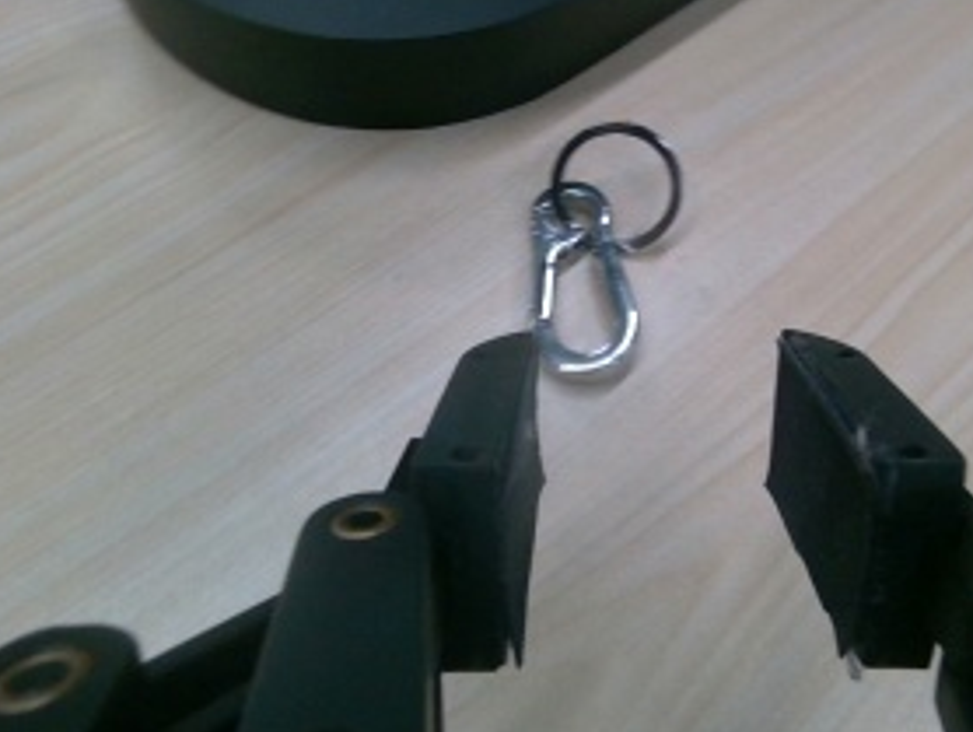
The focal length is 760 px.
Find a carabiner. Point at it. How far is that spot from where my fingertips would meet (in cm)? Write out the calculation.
Where the fingertips would meet: pixel (649, 397), depth: about 11.4 cm
Carabiner: pixel (561, 239), depth: about 17.6 cm
Ahead = object depth - fingertip depth = 17.6 - 11.4 = 6.2 cm
Right of the fingertips: about -1.5 cm
Down from the fingertips: about -3.2 cm
Total distance = sqrt(ahead^2 + right^2 + down^2) = sqrt(6.2^2 + (-1.5)^2 + (-3.2)^2) = 7.1 cm
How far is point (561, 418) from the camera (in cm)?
16.2
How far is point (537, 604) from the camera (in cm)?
14.7
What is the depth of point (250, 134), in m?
0.182
